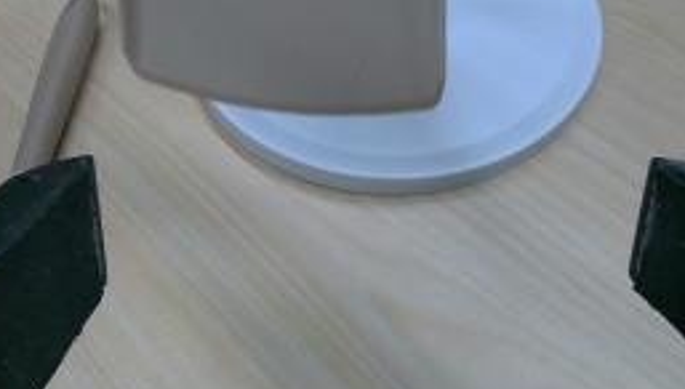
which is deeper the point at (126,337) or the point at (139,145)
the point at (139,145)
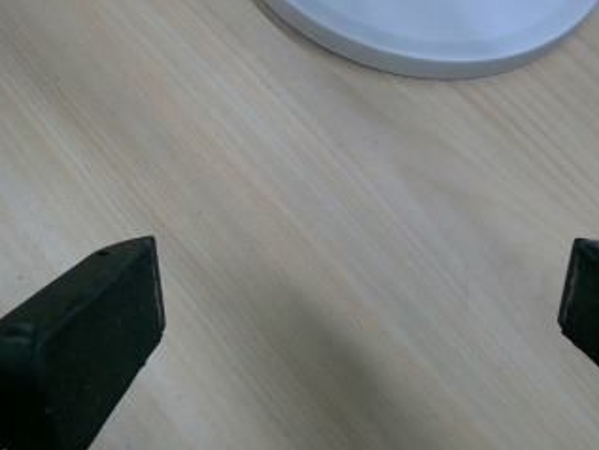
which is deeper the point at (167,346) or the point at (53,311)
the point at (167,346)
